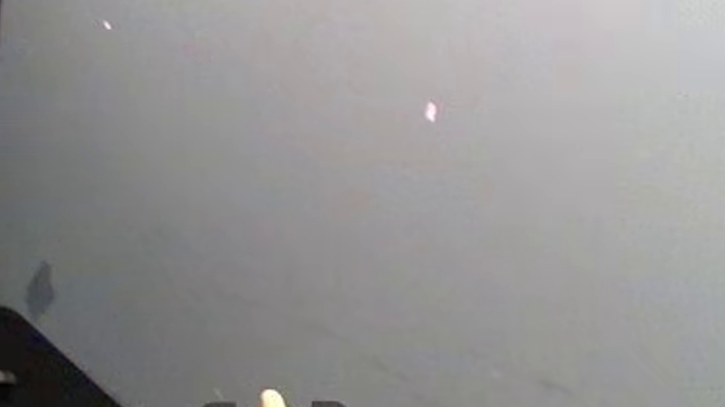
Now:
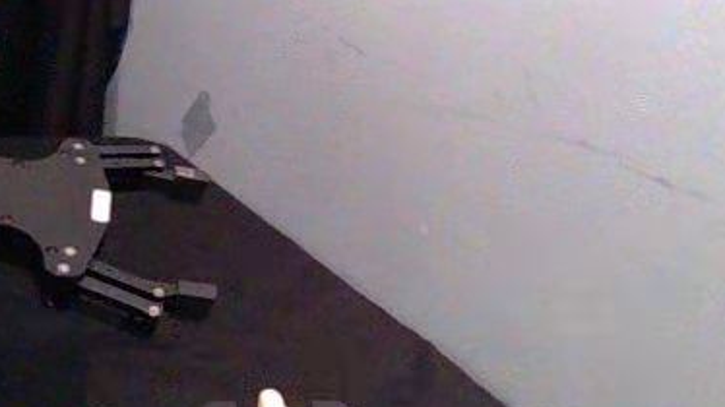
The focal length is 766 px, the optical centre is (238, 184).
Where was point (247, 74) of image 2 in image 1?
[80, 251]
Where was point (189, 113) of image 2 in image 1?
[32, 281]
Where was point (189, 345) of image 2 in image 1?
out of view
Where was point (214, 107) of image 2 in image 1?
[54, 278]
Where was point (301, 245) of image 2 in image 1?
[125, 406]
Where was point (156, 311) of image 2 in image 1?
out of view
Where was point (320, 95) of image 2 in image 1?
[139, 275]
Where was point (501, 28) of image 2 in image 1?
[267, 234]
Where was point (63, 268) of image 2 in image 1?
out of view
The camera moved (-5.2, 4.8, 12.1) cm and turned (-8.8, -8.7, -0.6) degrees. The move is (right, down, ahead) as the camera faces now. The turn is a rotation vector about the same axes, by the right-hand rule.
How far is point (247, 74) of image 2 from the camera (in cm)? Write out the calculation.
Same point in image 1: (80, 251)
Lens distortion: small
Without the rotation = (80, 251) rotated by (8.8, 8.7, 0.6) degrees = (199, 132)
Shift in y = 132 − 74 = 58 px
Pixels from centre = 132 − 184 = -52 px
Depth = (focal length × move down − pixels from centre × move ahead) ÷ shift = (766 × 4.8 − (-52) × 12.1) ÷ 58 = (3676.8 − (-629.2)) ÷ 58 = 4306 ÷ 58 = 74.2 cm
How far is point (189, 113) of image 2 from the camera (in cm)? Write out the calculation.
Same point in image 1: (32, 281)
Lens distortion: small
Without the rotation = (32, 281) rotated by (8.8, 8.7, 0.6) degrees = (154, 160)
Shift in y = 160 − 113 = 47 px
Pixels from centre = 160 − 184 = -24 px
Depth = (focal length × move down − pixels from centre × move ahead) ÷ shift = (766 × 4.8 − (-24) × 12.1) ÷ 47 = (3676.8 − (-290.4)) ÷ 47 = 3967.2 ÷ 47 = 84.4 cm
